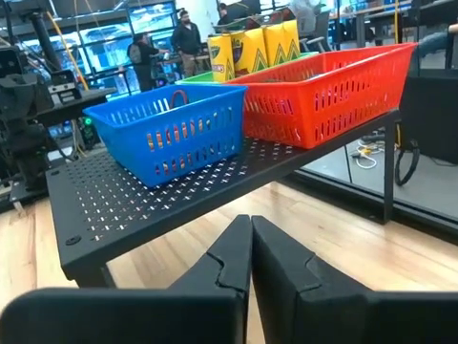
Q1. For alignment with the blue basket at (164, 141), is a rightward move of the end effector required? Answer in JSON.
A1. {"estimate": false}

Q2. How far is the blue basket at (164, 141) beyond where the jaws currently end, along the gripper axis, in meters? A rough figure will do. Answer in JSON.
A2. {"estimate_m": 0.13}

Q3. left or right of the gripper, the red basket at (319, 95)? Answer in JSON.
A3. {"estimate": "right"}

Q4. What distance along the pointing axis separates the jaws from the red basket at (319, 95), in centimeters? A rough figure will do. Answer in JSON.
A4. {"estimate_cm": 14}

